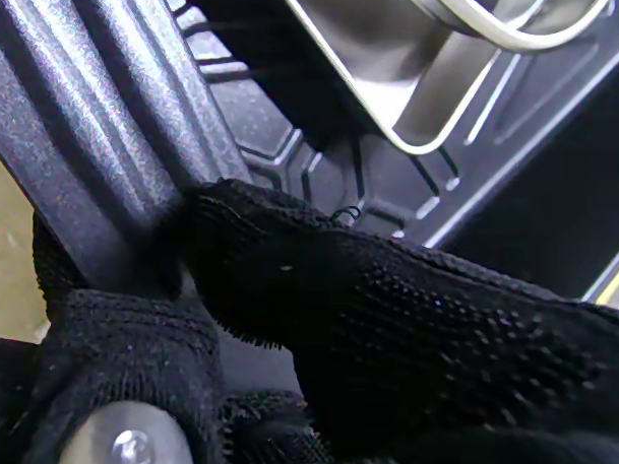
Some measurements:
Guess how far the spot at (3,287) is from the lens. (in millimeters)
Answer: approximately 263 mm
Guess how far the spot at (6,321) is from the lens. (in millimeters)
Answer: approximately 270 mm
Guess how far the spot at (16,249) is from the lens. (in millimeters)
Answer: approximately 261 mm
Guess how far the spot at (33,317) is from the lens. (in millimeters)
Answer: approximately 281 mm
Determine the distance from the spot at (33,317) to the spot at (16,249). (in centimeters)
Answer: approximately 4.2 cm
